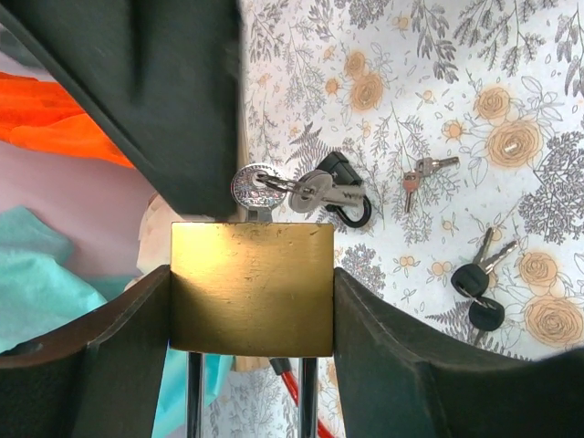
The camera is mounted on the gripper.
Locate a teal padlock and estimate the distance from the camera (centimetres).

Not in view.

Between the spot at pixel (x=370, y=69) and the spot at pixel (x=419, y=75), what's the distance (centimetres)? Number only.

6.4

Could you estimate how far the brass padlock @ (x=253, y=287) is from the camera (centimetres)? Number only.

12.8

